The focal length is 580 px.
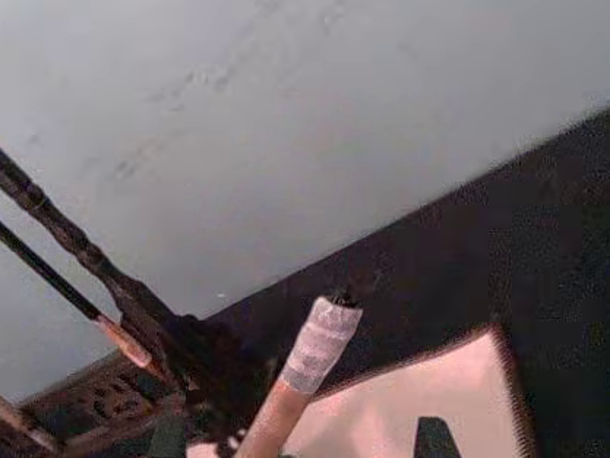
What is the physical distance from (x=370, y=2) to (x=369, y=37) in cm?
2.2

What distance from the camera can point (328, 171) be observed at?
0.443m

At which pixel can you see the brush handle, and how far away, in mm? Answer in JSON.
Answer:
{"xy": [265, 444], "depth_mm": 193}

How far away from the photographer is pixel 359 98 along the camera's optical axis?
408 mm

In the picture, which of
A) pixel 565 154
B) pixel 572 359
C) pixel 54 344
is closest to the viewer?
pixel 572 359

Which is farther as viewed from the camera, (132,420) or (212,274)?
(212,274)

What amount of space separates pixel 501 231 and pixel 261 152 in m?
0.182

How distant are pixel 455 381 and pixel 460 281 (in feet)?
0.248

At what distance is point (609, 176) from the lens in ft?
1.112

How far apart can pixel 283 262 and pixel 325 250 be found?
39 millimetres

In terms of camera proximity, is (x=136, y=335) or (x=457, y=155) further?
(x=457, y=155)

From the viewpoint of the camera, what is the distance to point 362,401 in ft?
1.072

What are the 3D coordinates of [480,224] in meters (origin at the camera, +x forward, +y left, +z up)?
(0.382, -0.114, 0.003)

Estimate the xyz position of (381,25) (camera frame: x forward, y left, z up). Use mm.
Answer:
(378, -48, 130)

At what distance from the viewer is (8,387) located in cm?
64.4

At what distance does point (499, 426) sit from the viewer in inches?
10.28

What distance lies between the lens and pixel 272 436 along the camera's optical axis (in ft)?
0.629

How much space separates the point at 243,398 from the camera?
333 millimetres
